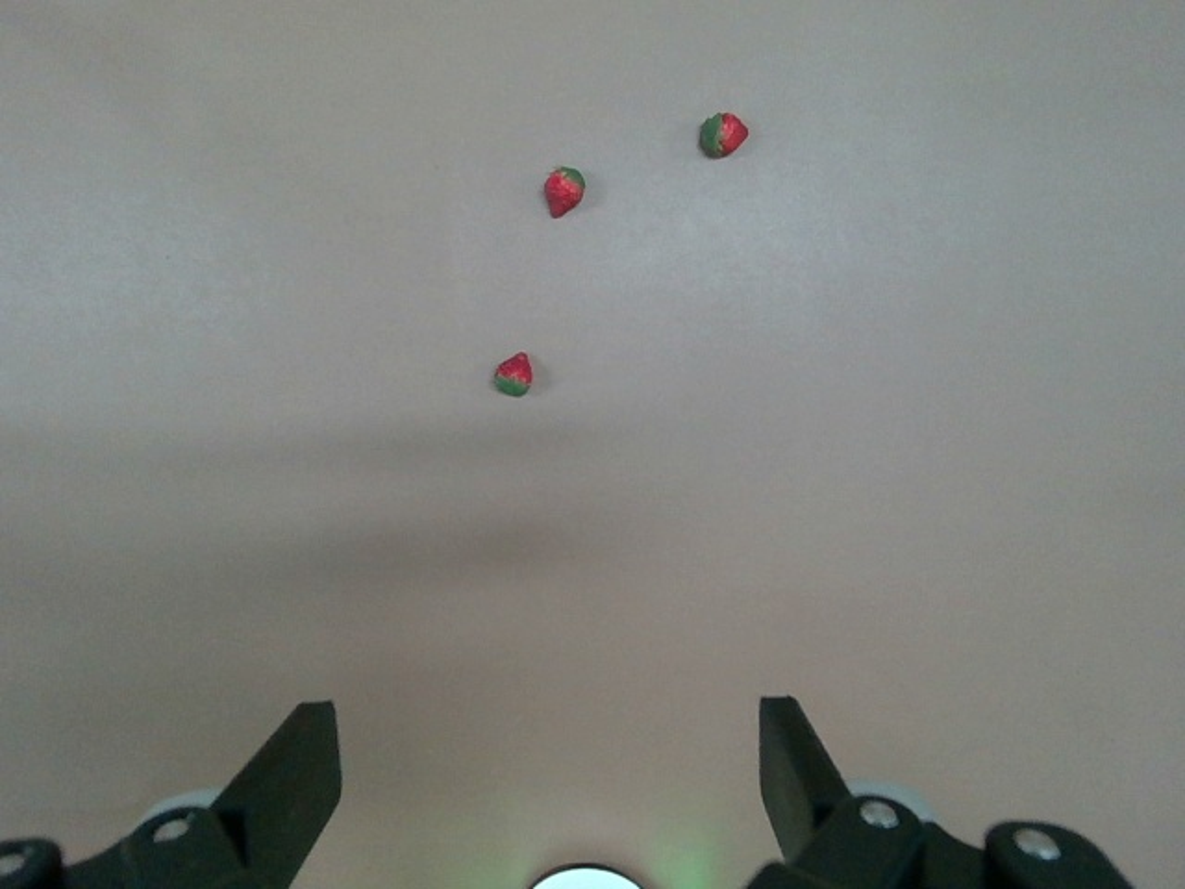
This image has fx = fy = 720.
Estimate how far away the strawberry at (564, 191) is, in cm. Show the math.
Actual size ≈ 3.5 cm
Edges: (564, 167), (564, 213)
Size in the image = 213 - 167 = 46 px
Depth = focal length · actual size / size in the image = 720 · 3.5 / 46 = 54.8 cm
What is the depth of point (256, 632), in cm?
67.7
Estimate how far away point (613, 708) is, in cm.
68.2
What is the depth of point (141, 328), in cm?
62.5
